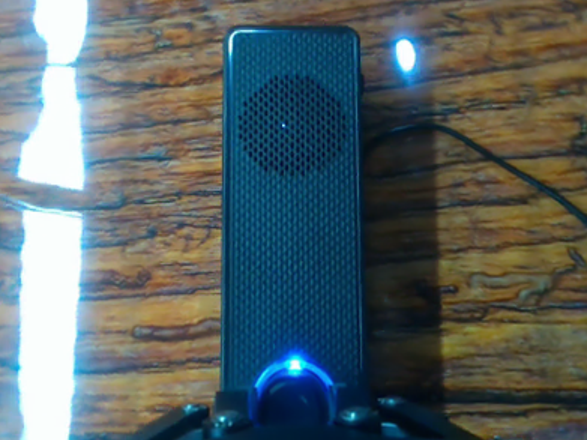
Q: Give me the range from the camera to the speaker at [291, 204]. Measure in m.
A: 0.274 m
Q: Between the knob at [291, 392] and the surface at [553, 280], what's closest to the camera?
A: the knob at [291, 392]
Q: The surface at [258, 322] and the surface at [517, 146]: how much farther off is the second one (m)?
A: 0.056 m
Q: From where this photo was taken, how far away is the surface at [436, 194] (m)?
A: 0.328 m
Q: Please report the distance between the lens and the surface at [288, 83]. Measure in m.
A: 0.281 m
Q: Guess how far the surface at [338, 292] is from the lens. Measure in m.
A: 0.269 m
